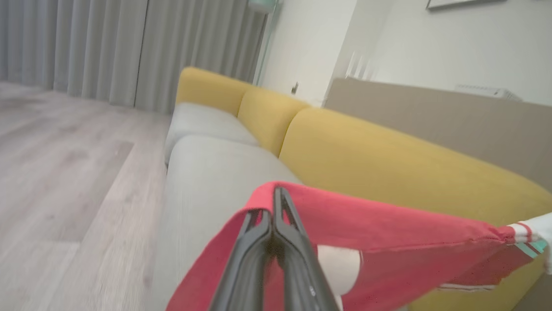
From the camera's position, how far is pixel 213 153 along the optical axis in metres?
1.057

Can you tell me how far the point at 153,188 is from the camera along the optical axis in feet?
4.375

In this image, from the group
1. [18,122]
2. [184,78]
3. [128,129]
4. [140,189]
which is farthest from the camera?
[184,78]

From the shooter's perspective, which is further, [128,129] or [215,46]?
[215,46]

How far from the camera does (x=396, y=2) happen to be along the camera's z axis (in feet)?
5.498

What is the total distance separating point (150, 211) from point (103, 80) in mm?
2608

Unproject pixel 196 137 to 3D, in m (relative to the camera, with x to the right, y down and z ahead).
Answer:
(-0.416, -0.094, 1.262)

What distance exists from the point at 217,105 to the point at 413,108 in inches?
76.04

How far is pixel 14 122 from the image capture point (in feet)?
5.293

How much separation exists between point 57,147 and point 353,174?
5.809 ft

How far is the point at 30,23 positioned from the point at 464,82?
12.930ft

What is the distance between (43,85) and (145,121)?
1339mm

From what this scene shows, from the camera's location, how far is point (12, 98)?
6.823ft

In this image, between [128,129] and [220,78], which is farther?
[220,78]

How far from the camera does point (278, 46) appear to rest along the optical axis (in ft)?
9.142

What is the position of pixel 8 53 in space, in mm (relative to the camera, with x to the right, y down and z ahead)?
(-2941, -1135, 2472)

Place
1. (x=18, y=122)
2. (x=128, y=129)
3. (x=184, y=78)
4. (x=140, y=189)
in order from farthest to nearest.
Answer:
1. (x=184, y=78)
2. (x=128, y=129)
3. (x=18, y=122)
4. (x=140, y=189)

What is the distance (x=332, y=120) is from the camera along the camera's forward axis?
1.151 m

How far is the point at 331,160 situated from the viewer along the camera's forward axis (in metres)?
1.041

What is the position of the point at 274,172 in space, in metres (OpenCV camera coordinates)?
(-0.006, 0.074, 1.056)

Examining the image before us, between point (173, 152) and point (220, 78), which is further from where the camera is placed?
point (220, 78)

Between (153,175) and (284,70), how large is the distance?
166.4cm

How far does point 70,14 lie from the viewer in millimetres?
2594
